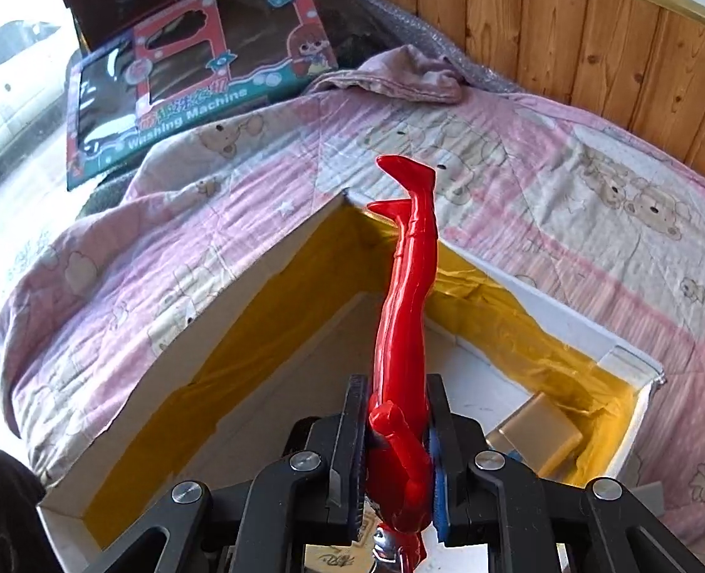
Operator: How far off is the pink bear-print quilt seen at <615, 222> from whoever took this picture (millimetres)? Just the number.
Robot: 341
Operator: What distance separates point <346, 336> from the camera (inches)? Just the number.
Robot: 12.7
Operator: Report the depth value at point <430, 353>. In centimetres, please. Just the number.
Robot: 30.2
